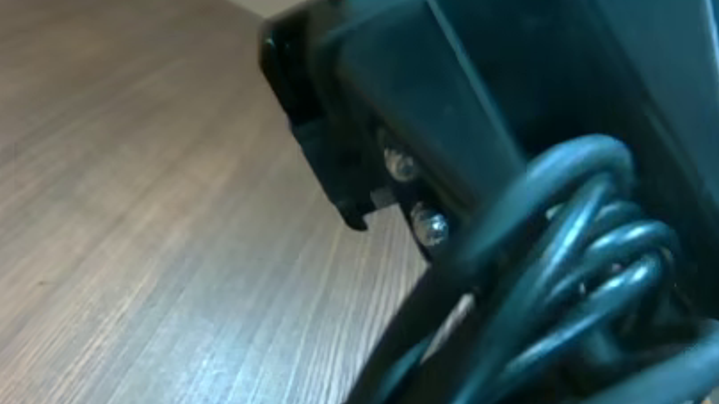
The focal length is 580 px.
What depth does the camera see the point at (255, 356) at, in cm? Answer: 40.3cm.
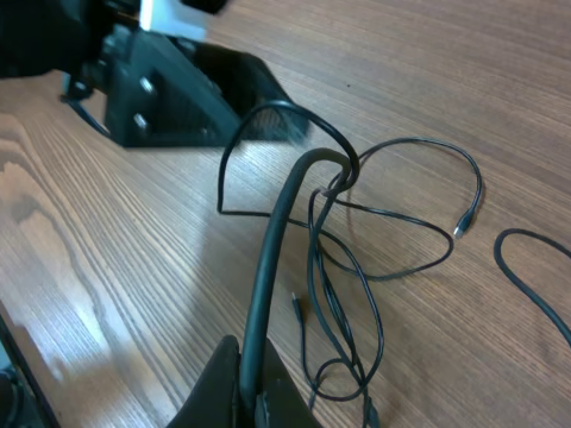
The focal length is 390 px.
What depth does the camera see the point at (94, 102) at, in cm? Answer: 57.9cm.
